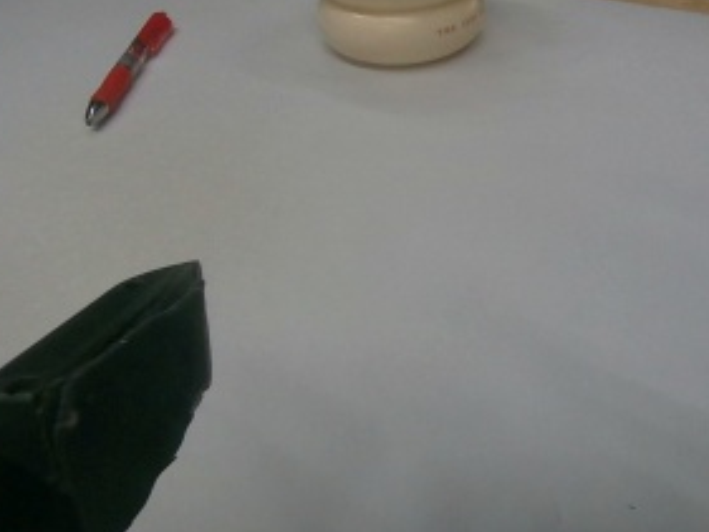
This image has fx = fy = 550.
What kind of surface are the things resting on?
They are on a plain, pale whitish-grey surface.

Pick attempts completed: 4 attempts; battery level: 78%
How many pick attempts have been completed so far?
4 attempts.

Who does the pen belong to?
I can't tell that from the photo.

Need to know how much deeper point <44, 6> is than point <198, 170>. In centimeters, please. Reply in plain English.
About 19.0cm further away.

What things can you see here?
I can see a red pen, the bottom of a cream-coloured rounded object with some lettering, and a dark green gripper finger at the edge.

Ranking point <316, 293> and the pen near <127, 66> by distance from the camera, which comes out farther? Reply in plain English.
The farther one is the pen near <127, 66>.

